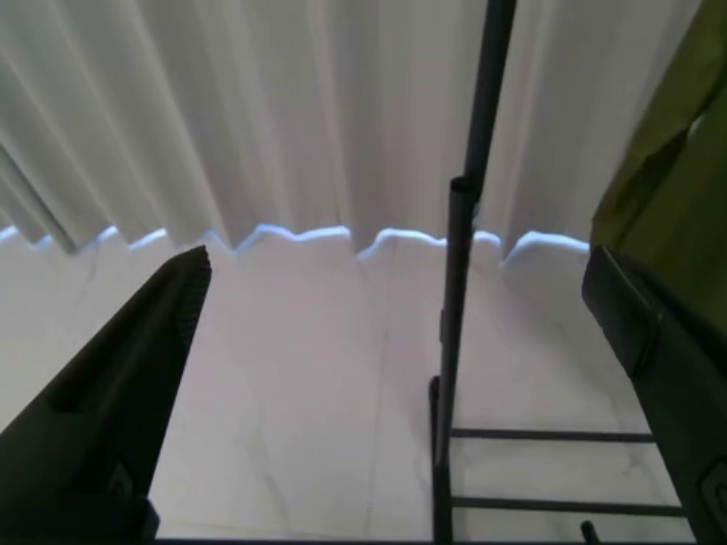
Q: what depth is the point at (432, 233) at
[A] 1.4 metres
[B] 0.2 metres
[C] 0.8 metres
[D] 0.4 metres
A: A
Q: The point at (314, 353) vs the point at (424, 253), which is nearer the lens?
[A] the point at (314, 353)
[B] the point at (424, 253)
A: A
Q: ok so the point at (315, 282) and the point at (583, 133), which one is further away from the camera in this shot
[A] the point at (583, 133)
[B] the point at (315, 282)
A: B
